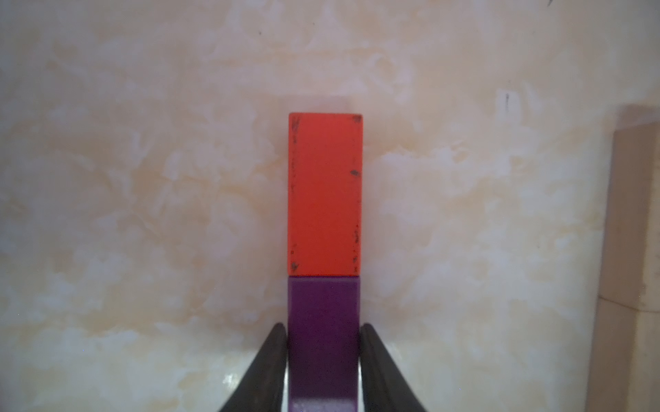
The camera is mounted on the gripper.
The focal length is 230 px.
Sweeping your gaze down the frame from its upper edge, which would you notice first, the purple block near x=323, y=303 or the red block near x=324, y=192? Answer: the red block
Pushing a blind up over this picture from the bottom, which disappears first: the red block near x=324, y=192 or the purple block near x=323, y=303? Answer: the purple block
